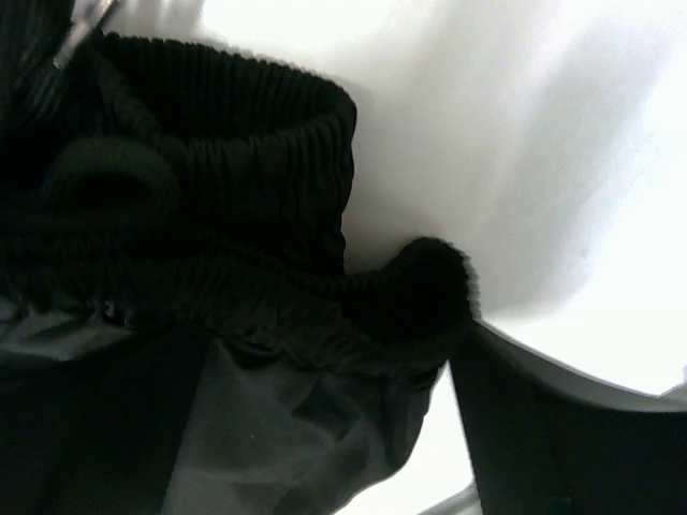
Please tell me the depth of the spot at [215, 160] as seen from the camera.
Depth: 8.9cm.
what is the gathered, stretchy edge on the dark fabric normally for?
it normally lets the opening stretch and then hold snugly around something.
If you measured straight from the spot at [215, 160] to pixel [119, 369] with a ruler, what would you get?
Approximately 4.9cm.
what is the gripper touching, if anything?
can't tell for sure from this view
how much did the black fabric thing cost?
can't tell from the photo
